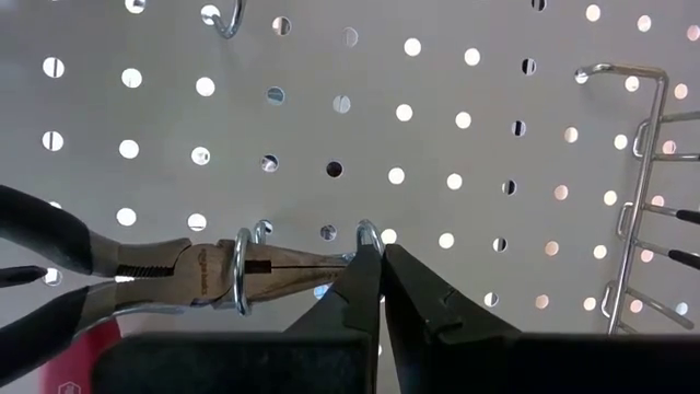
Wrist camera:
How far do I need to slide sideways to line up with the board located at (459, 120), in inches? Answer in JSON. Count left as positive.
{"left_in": -1.9}
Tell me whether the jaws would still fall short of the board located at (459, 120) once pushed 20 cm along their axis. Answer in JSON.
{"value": false}
